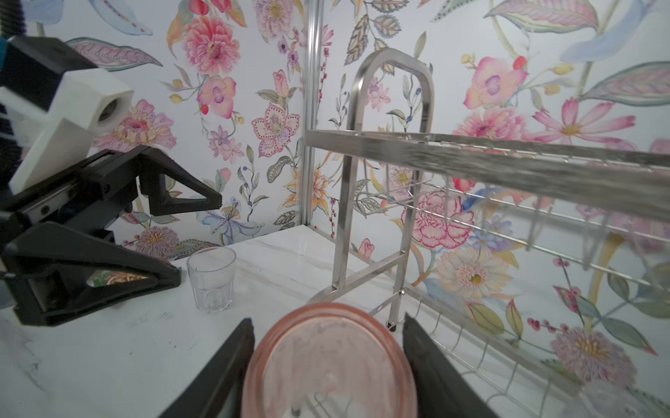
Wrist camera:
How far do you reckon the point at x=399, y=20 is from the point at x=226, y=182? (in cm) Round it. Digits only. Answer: 59
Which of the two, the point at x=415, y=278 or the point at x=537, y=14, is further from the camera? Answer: point at x=415, y=278
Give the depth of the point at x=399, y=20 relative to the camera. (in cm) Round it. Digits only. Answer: 55
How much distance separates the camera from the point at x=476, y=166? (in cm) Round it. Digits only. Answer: 10
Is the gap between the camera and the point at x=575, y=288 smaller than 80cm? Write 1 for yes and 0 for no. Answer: 1
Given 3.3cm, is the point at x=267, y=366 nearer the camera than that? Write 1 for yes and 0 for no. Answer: 0
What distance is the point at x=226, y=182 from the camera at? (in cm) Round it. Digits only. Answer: 68
